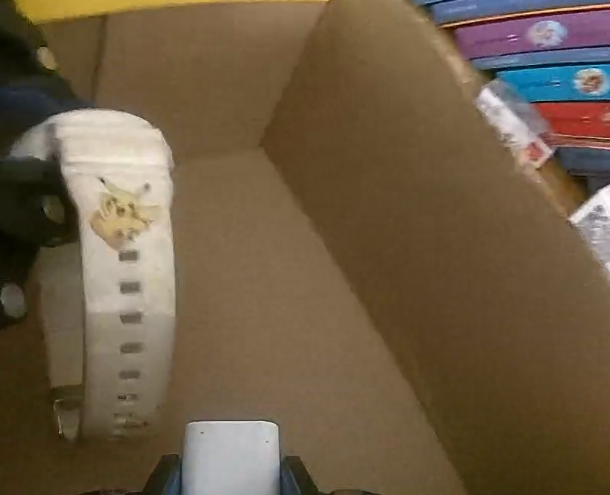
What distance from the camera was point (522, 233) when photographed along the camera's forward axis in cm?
17.4

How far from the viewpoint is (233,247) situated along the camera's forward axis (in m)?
0.248

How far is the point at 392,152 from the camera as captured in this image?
212 millimetres

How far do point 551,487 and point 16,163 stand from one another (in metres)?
0.195

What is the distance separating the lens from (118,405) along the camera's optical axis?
12.1 cm

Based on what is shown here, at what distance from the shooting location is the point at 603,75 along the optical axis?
0.283 meters

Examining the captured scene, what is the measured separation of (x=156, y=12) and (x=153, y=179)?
0.280ft

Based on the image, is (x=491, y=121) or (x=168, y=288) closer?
(x=168, y=288)

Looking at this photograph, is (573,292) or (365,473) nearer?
(573,292)

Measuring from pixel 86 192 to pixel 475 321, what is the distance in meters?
0.141

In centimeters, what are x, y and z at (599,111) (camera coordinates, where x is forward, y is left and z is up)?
(29.3, -17.3, 8.4)

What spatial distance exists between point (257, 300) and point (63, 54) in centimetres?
12.6

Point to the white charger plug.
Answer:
(231, 475)

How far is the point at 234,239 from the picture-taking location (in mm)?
251

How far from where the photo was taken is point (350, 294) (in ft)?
0.837

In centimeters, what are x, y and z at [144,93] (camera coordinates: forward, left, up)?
(20.8, 6.0, 6.1)

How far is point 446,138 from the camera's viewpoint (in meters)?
0.190
